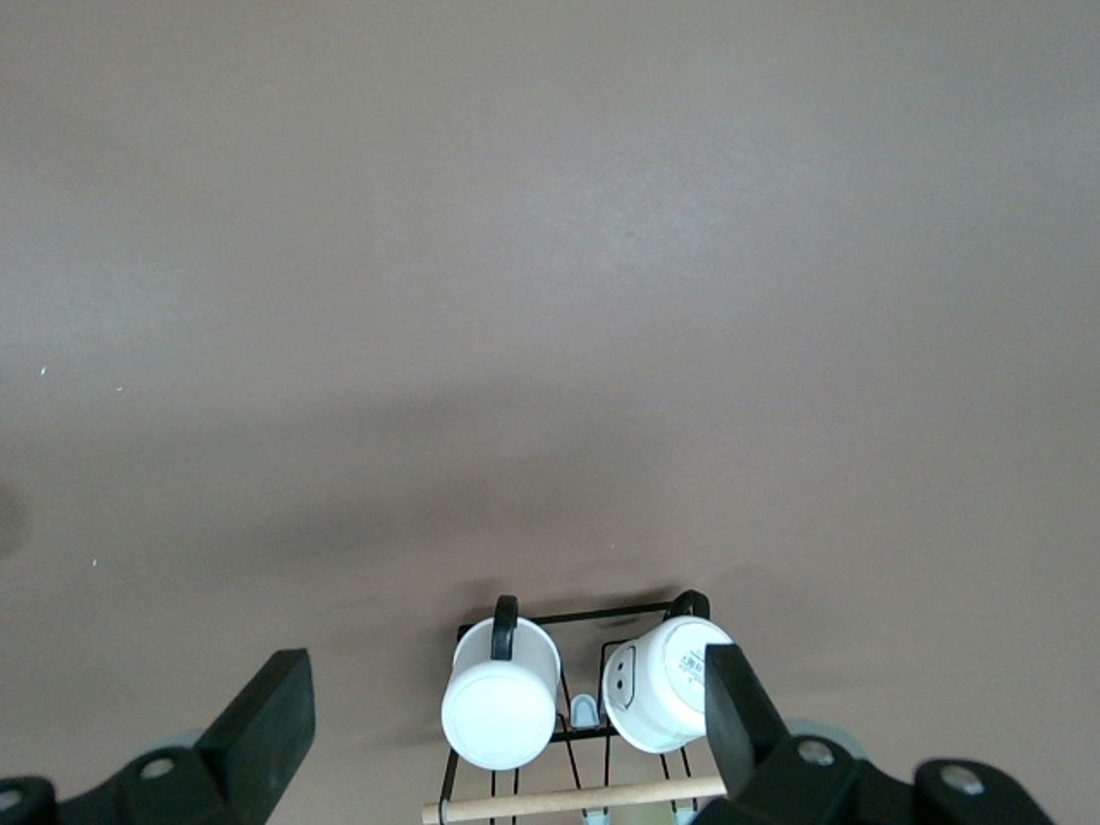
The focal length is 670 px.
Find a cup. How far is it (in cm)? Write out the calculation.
Position in the image: (502, 688)
Edge pixels: (494, 769), (509, 596)
Size in pixels = √((509 - 494)² + (769 - 596)²) = 174 px
Real size ≈ 13.1 cm
Depth = focal length × real size / size in pixels = 670 × 13.1 / 174 = 50.4 cm
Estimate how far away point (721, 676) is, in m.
0.134
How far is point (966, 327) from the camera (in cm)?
59.4
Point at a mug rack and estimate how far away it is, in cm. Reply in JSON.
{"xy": [590, 800], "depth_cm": 51.9}
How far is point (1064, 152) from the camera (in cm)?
56.6
